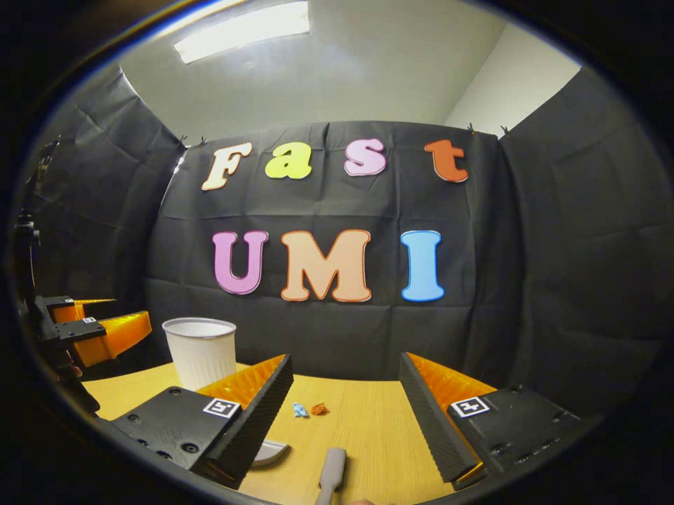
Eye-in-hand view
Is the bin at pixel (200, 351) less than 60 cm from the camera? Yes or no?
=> Yes.
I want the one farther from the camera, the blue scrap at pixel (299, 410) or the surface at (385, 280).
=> The surface at (385, 280).
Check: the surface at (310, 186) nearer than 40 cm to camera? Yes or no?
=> No.
